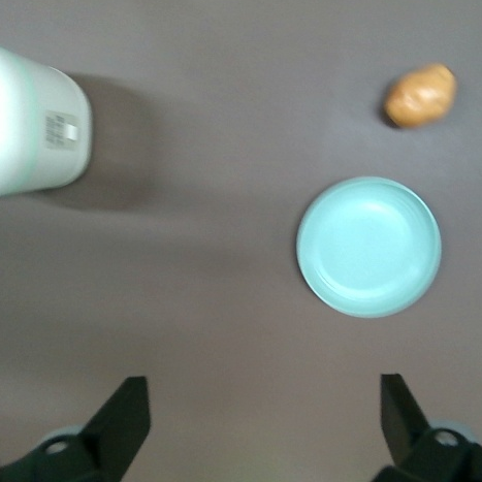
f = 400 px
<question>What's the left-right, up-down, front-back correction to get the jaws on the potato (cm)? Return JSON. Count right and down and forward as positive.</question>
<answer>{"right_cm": 16.6, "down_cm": -17.7, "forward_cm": 36.4}</answer>
